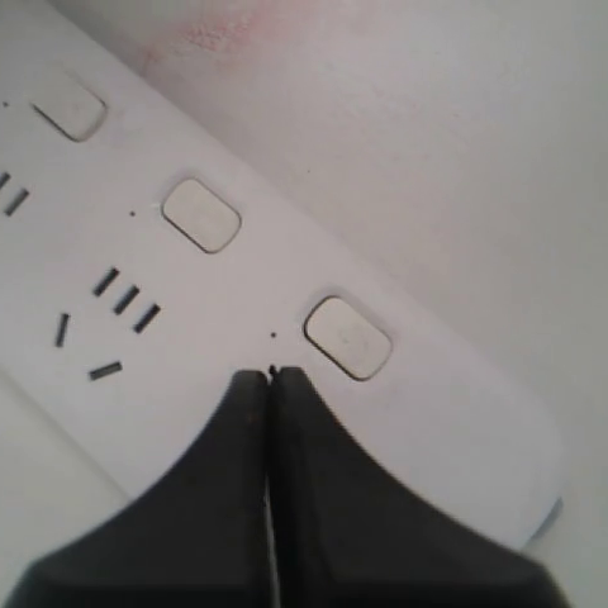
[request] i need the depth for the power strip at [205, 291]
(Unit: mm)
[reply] about 143 mm
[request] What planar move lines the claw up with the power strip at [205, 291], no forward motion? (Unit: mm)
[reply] 15 mm left / 18 mm up
